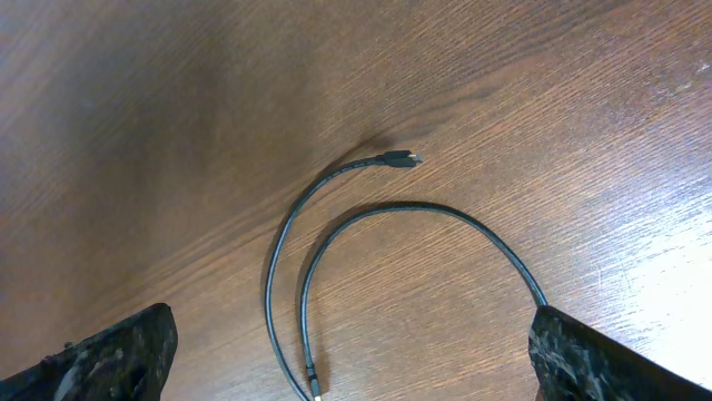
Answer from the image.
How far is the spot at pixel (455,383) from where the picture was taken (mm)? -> Close to 292 mm.
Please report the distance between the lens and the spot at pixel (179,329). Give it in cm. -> Estimated at 37.5 cm.
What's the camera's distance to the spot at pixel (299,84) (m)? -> It's 0.305 m away.
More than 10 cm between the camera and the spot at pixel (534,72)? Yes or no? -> Yes.
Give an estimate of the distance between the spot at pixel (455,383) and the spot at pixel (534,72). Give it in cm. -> It comes to 24.5 cm.
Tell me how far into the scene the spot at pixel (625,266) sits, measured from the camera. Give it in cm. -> It's roughly 24.6 cm from the lens.
